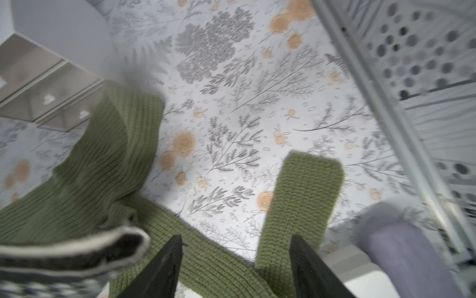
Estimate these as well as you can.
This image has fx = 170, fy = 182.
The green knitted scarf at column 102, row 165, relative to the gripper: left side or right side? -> left
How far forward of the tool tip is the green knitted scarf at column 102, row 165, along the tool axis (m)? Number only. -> 0.198
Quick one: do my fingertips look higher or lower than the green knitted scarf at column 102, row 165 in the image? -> lower
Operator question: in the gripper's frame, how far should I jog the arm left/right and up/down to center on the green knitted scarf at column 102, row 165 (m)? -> 0.248 left; 0.074 down
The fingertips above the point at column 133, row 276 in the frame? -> yes
